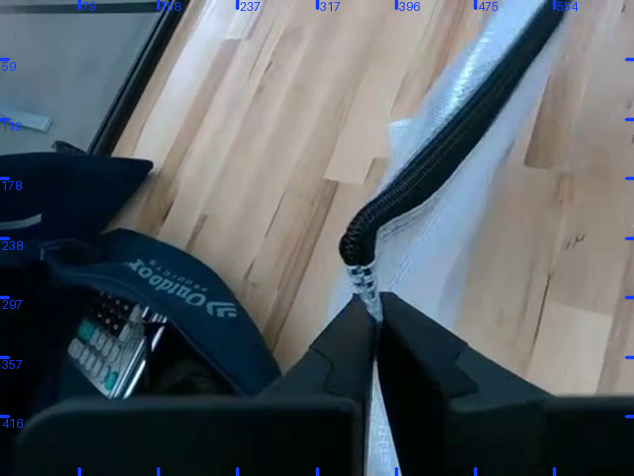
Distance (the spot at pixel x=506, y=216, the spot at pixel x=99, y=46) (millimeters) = 2782
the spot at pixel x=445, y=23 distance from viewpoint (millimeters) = 435
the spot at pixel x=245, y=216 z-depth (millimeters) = 455
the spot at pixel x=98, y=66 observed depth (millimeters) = 2433
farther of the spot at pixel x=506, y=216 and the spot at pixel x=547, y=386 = spot at pixel x=506, y=216
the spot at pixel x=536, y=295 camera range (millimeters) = 316
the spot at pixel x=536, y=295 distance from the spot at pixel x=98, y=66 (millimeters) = 2717
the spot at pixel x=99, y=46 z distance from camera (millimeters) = 2499
